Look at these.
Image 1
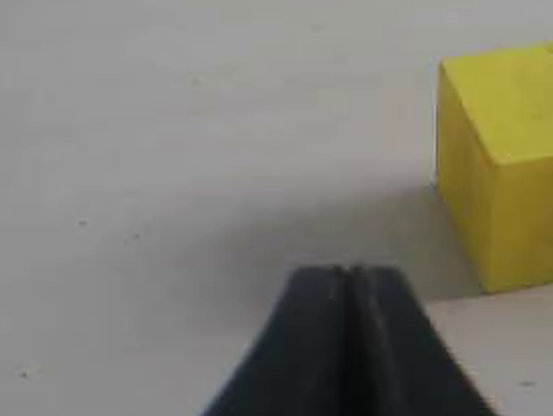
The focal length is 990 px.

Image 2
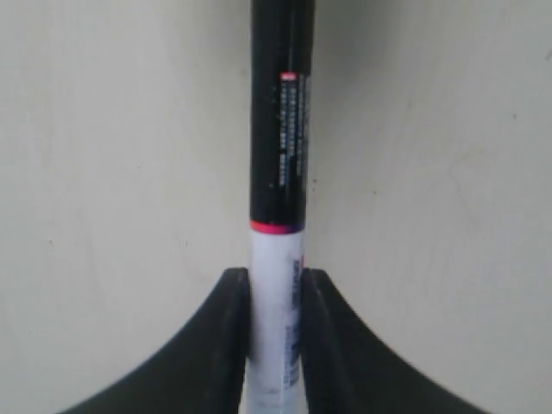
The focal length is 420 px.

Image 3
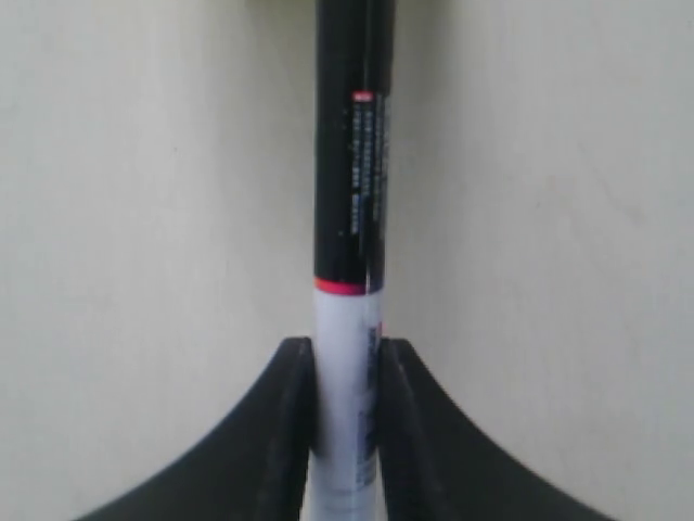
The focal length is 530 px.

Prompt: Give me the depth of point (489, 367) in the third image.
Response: I'd say 141 mm.

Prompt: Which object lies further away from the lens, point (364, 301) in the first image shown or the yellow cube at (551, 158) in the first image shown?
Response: That would be the yellow cube at (551, 158) in the first image shown.

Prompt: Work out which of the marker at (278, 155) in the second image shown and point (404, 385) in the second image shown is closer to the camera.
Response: It's point (404, 385) in the second image shown.

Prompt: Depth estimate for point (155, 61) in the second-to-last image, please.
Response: Point (155, 61) in the second-to-last image sits about 148 mm away.

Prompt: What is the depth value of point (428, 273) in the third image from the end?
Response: It's roughly 354 mm from the lens.

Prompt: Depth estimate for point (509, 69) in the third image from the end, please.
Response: Somewhere near 337 mm.

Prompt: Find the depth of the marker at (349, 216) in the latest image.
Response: It's roughly 93 mm from the lens.

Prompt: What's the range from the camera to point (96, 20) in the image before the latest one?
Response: Roughly 149 mm from the viewpoint.

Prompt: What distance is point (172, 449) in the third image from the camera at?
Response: 183 mm, roughly.

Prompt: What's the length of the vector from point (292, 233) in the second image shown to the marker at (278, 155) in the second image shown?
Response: Around 18 mm.

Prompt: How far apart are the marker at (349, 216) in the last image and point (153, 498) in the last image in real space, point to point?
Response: 51 mm

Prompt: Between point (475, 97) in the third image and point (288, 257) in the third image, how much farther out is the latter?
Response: Estimated 25 mm.

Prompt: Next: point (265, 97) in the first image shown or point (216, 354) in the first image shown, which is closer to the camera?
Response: Point (216, 354) in the first image shown.

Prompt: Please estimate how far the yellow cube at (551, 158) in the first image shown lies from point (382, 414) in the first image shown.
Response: 236 mm or so.

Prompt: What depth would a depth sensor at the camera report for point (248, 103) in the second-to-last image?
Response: It's roughly 143 mm from the lens.

